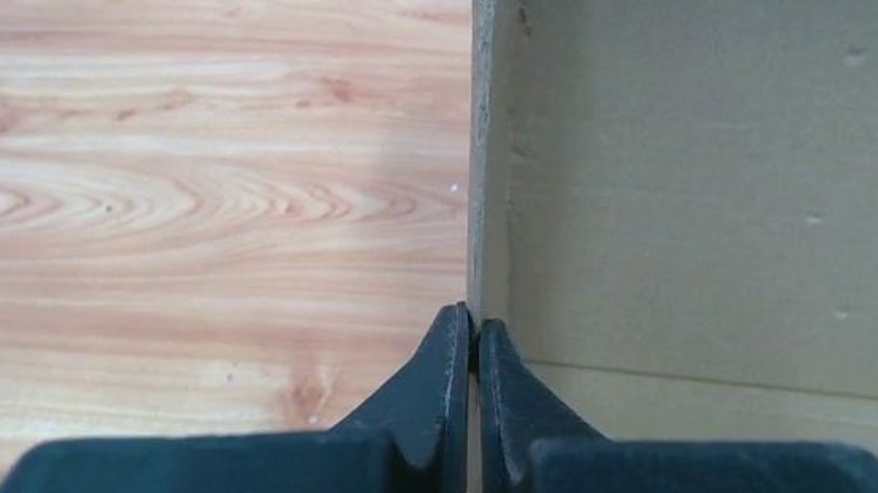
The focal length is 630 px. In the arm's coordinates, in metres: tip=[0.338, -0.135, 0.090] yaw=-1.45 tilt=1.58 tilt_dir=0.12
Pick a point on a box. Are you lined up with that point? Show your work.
Box: at (727, 193)
Spot straight below the gripper: (484, 457)
Offset right in the picture ≈ 0.064 m
Offset up in the picture ≈ 0.032 m
Picture right, in the arm's axes = (cos(yaw), sin(yaw)) = (cos(-1.45), sin(-1.45)) = (0.121, -0.993)
Picture up, in the arm's axes = (-sin(yaw), cos(yaw)) = (0.993, 0.121)
Move = offset right × picture right + offset up × picture up = 0.064 × (0.121, -0.993) + 0.032 × (0.993, 0.121) = (0.040, -0.060) m
Target = tip + move = (0.338, -0.135) + (0.040, -0.060) = (0.378, -0.195) m
Length of the move = √(0.040² + (-0.060)²) = 0.072 m
Lined up (within 0.02 m)? 0.072 ≥ 0.02, so no
